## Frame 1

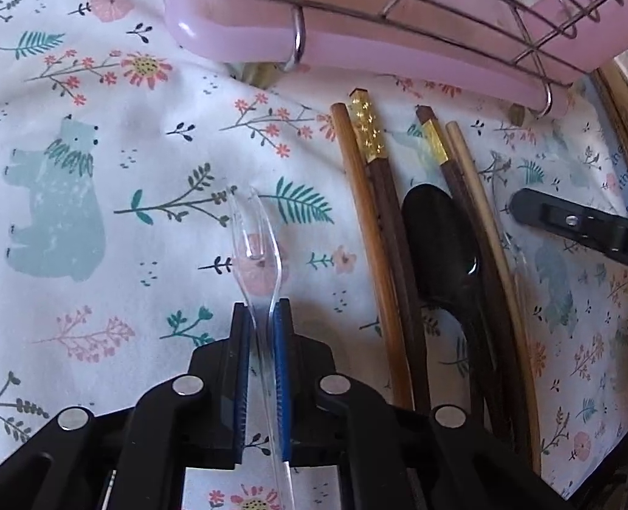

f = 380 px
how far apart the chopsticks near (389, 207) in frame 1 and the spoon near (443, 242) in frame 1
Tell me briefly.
Best guess: 27 millimeters.
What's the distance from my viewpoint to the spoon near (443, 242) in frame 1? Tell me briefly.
I'd say 149 millimeters.
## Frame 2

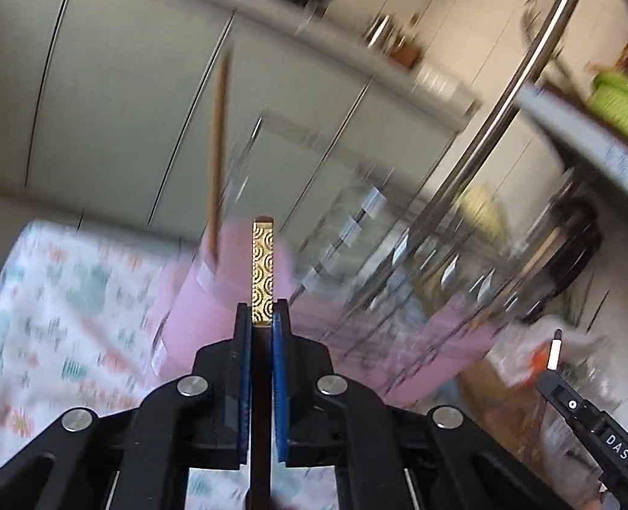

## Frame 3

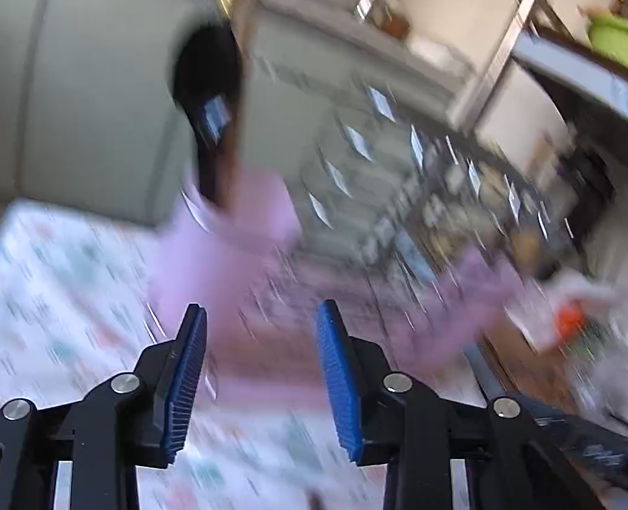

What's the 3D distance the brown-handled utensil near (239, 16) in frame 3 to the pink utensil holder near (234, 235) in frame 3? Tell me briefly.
It comes to 112 millimeters.
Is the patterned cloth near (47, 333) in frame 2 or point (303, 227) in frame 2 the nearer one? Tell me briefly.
The patterned cloth near (47, 333) in frame 2 is the nearer one.
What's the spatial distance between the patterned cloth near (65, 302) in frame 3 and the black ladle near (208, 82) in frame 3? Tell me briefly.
About 213 millimeters, straight-line.
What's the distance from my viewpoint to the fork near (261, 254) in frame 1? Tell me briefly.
Maybe 134 millimeters.
